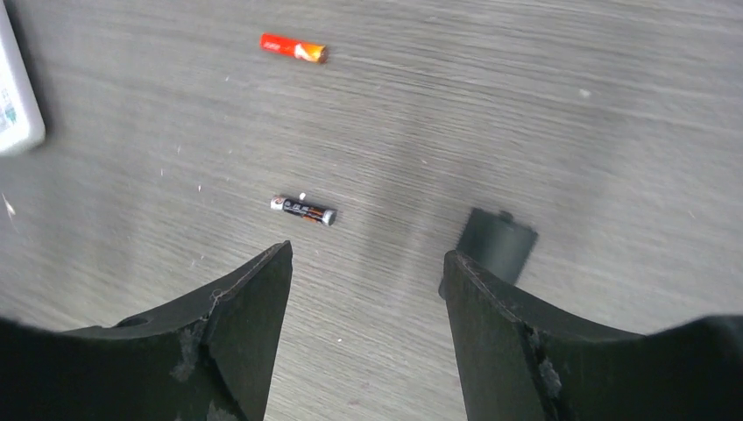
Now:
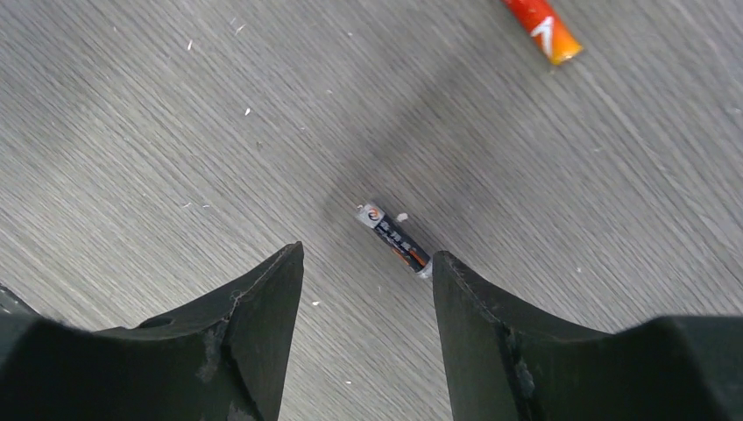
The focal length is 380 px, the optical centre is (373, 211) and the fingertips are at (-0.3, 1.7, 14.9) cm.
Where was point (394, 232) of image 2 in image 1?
[295, 204]
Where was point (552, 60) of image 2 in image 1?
[314, 60]
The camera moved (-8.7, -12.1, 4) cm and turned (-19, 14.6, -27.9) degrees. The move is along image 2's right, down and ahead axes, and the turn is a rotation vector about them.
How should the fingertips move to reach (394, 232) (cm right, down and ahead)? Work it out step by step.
In image 1: (295, 204)
Lens distortion: small
With the camera's turn undone = (295, 204) rotated by (19, -14.6, 27.9) degrees = (227, 0)
Parallax in y = 0 − 232 = -232 px
Pixels from centre = 0 − 211 = -211 px
Depth = (focal length × move down − pixels from centre × move ahead) / parallax = (380 × (-12.1) − (-211) × 4) / (-232) = (-4598 − (-844)) / (-232) = -3754 / (-232) = 16.2 cm
Right of the camera = (x − centre x) × depth / focal length = (394 − 373) × 16.2 / 380 = 0.9 cm
Down from the camera = (y − centre y) × depth / focal length = (232 − 211) × 16.2 / 380 = 0.9 cm
From the fingertips = (right, down, depth) − fingertips = (0.9, 0.9, 16.2) − (-0.3, 1.7, 14.9) = (1.2, -0.8, 1.3) cm
Between the fingers? maybe
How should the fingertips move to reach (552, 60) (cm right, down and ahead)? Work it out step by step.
In image 1: (314, 60)
Lens distortion: small
With the camera's turn undone = (314, 60) rotated by (19, -14.6, 27.9) degrees = (326, -167)
Parallax in y = -167 − 60 = -227 px
Pixels from centre = -167 − 211 = -378 px
Depth = (focal length × move down − pixels from centre × move ahead) / parallax = (380 × (-12.1) − (-378) × 4) / (-227) = (-4598 − (-1512)) / (-227) = -3086 / (-227) = 13.6 cm
Right of the camera = (x − centre x) × depth / focal length = (552 − 373) × 13.6 / 380 = 6.4 cm
Down from the camera = (y − centre y) × depth / focal length = (60 − 211) × 13.6 / 380 = -5.4 cm
From the fingertips = (right, down, depth) − fingertips = (6.4, -5.4, 13.6) − (-0.3, 1.7, 14.9) = (6.7, -7.1, -1.3) cm
Between the fingers? no
